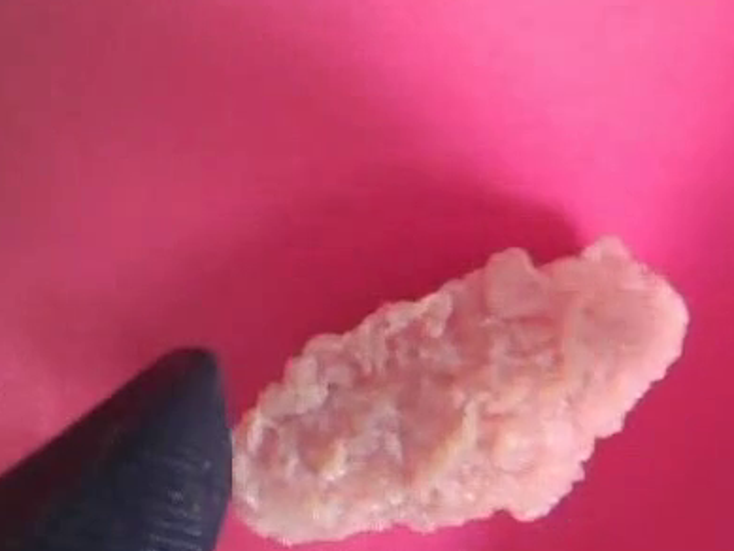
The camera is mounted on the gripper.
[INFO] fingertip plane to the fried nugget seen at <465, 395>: 1.4cm
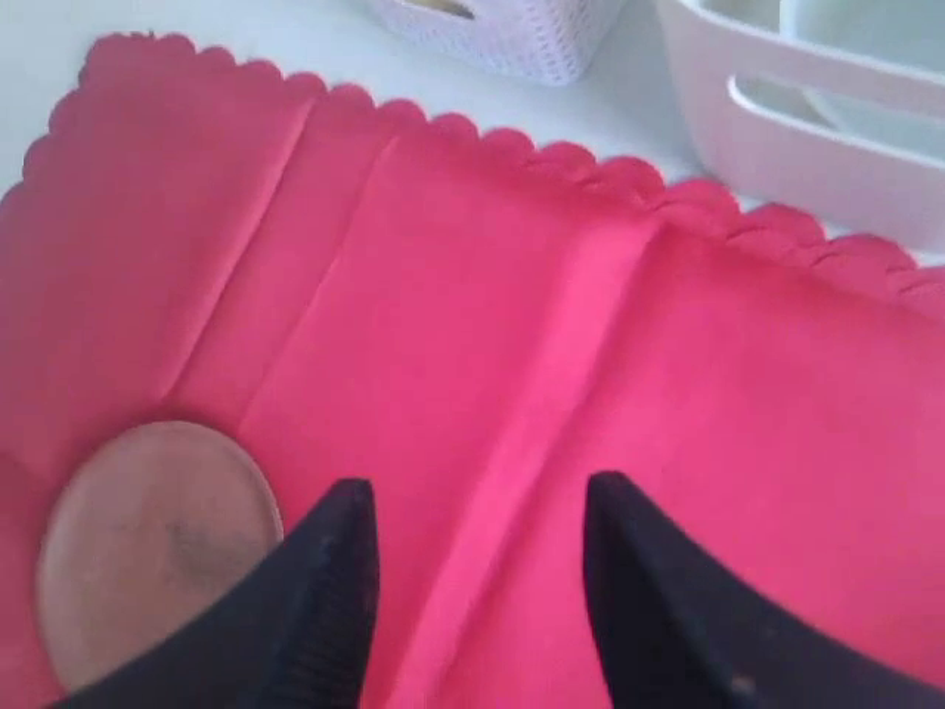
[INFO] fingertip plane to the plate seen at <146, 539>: 21.9cm
